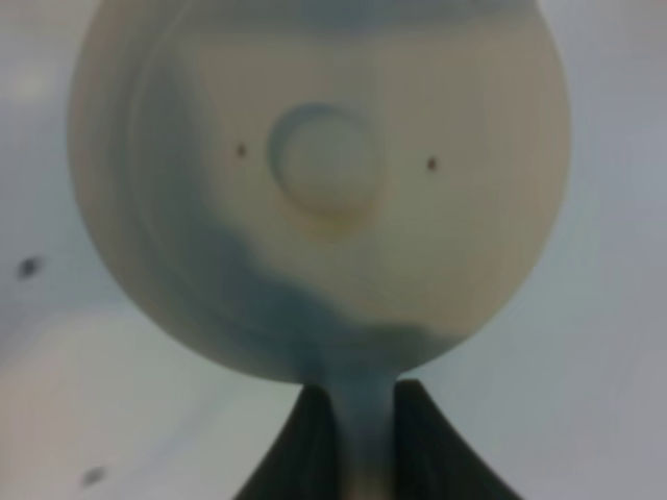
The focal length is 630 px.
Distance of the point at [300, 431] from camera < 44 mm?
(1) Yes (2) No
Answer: 2
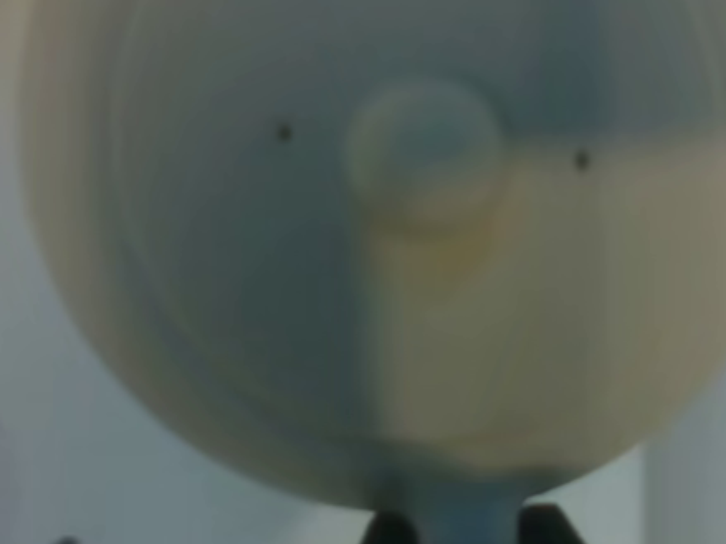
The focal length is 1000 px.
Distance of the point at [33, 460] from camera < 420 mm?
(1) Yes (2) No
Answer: 1
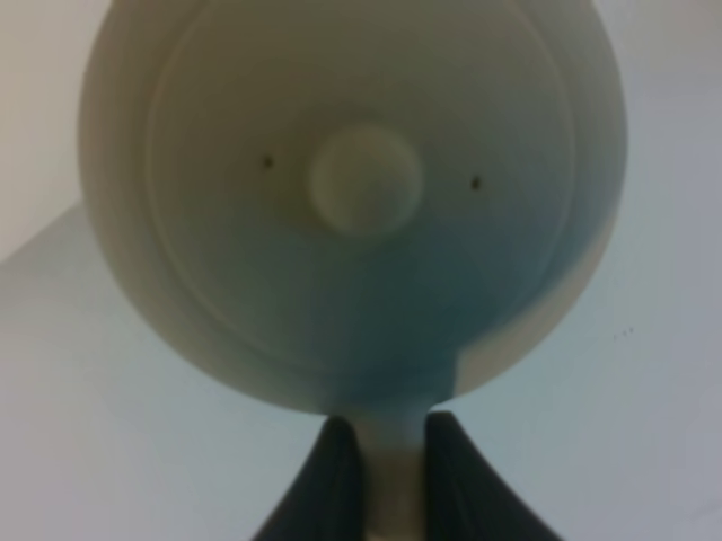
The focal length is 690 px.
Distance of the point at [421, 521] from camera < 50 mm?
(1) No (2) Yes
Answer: 1
